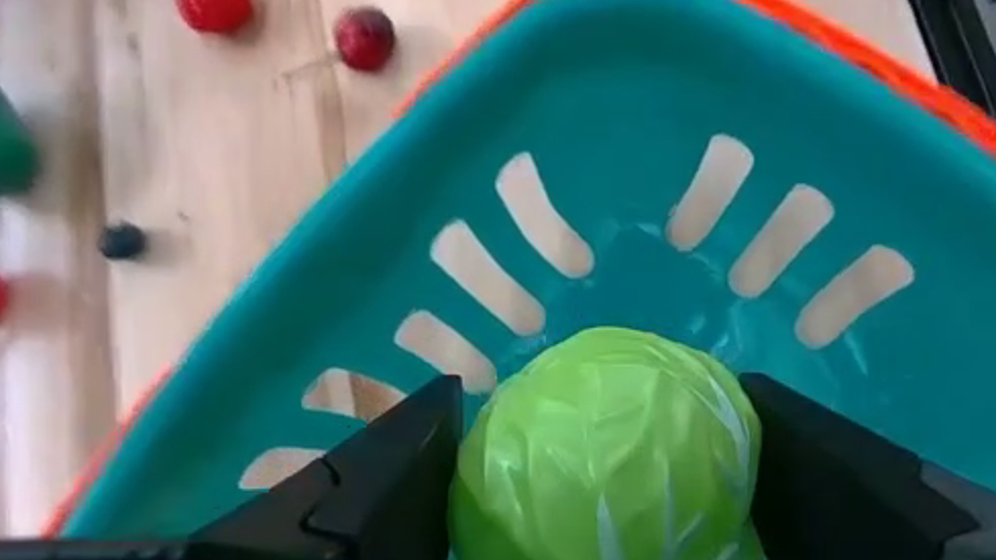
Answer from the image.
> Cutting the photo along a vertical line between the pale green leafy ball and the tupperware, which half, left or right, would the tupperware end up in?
Right
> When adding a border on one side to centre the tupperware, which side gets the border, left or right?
Right
